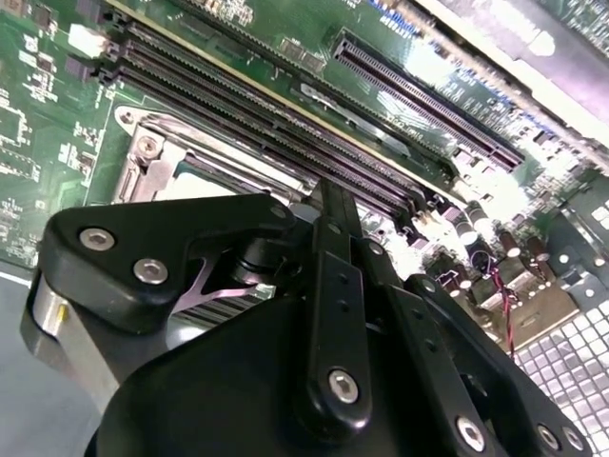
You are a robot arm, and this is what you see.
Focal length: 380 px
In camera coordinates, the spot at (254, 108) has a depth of 14.6 cm.
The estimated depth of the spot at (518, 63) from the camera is 7.2 cm.
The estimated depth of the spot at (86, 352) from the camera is 7.1 cm.
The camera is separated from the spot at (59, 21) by 13.2 cm.
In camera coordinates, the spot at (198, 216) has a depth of 9.6 cm.
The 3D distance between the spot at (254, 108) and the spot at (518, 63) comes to 9.7 cm.
